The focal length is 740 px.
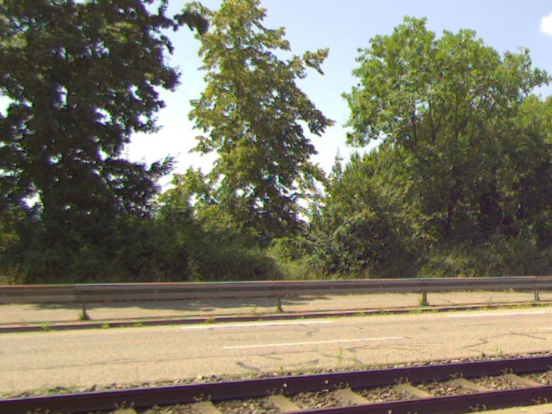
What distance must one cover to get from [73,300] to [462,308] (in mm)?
9127

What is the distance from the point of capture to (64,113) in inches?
800

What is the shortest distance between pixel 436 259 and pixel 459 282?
15.8 feet

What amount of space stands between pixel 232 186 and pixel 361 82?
807cm

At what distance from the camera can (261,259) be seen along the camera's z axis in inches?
844

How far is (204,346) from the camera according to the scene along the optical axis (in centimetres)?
1157

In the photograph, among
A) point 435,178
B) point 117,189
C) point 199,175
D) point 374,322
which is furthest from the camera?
point 199,175

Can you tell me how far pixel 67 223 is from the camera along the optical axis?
20360 millimetres

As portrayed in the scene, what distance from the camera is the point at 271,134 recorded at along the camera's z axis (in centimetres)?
2838

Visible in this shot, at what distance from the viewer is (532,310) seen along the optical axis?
1652cm

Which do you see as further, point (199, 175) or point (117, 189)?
point (199, 175)

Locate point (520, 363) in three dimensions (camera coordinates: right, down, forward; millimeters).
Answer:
(2782, 1733, 8104)

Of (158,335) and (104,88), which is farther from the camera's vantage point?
(104,88)

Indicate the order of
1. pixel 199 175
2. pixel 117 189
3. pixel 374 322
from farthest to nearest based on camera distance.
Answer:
pixel 199 175 → pixel 117 189 → pixel 374 322

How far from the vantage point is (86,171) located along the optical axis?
66.1ft

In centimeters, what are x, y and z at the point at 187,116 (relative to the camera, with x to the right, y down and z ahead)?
(-322, -330, 3000)

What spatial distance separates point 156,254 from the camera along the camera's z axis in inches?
806

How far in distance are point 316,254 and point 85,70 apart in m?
7.89

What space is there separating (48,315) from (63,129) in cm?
582

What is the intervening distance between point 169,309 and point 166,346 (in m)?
5.08

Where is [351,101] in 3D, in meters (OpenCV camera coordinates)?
(3.20, -4.26, 31.36)

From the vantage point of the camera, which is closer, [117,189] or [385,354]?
[385,354]

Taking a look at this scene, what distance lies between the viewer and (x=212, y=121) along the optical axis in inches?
1167
